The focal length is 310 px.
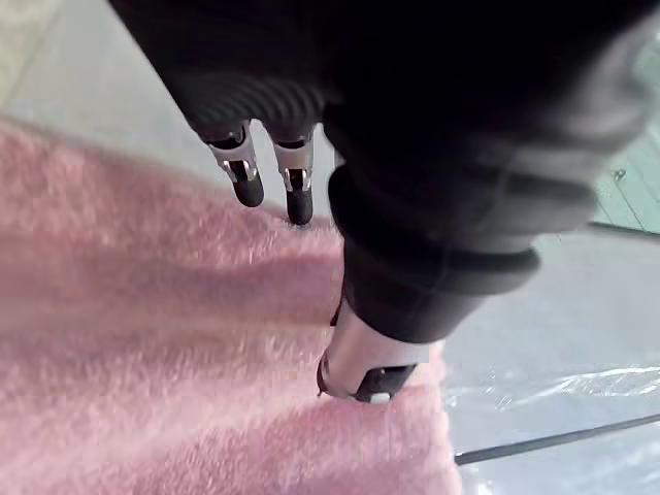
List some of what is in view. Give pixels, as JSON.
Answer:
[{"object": "towel", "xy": [156, 352]}]

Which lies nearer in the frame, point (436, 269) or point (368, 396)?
point (436, 269)

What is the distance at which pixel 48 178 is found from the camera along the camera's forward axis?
0.197 meters

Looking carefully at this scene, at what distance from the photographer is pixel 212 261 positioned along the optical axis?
0.205 metres

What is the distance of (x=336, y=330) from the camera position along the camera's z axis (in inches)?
3.83

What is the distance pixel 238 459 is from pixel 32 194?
20.2 cm

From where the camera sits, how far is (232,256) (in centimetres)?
21.0

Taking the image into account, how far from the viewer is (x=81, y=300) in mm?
171

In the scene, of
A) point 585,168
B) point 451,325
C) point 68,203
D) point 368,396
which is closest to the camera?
point 585,168

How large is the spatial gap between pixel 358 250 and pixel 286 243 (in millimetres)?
162

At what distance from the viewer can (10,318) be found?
0.513ft

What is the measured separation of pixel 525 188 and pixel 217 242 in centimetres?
19.4

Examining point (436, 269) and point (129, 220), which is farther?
point (129, 220)

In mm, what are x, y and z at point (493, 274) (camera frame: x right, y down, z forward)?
(33, 4, 65)

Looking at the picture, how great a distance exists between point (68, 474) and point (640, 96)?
0.220m

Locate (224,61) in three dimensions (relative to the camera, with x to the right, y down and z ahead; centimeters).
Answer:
(-2.4, -4.2, 6.6)

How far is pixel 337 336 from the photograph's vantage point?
3.81 inches

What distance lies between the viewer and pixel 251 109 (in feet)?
0.272
